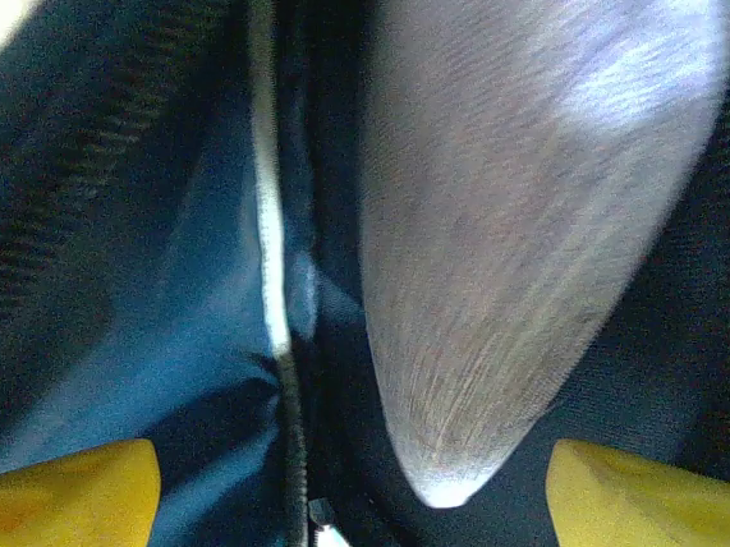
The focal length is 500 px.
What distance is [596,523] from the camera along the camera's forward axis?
0.077 meters

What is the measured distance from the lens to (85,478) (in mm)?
72

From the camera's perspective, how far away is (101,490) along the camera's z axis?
7.3 cm

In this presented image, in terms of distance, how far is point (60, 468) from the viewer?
75mm

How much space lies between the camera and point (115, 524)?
0.076m

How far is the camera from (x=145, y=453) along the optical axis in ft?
0.285

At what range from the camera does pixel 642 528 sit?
6.6cm

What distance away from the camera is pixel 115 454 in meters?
0.080

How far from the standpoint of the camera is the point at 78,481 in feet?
0.233
